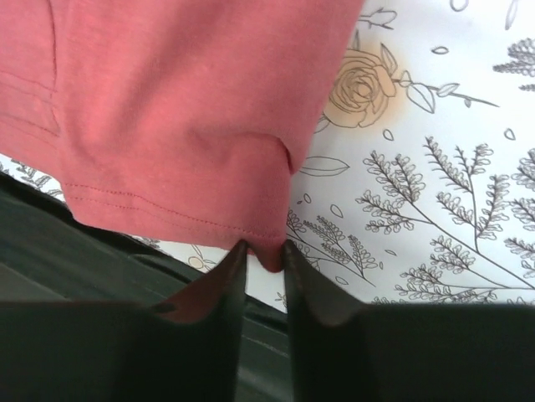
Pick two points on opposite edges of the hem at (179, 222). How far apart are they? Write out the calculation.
Real size: about 10.2 cm
Endpoints: (69, 202), (283, 241)
Size in pixels = sqrt((283 - 69)^2 + (241 - 202)^2) = 218 px
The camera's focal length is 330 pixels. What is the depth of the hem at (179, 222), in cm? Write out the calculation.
Distance = focal length * real size / size in pixels = 330 * 10.2 / 218 = 15.4 cm
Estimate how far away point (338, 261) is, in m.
0.148
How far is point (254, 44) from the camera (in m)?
0.105
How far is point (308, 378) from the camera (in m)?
0.065
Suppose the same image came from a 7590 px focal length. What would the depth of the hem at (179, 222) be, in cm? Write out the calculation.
Distance = focal length * real size / size in pixels = 7590 * 10.2 / 218 = 355.1 cm
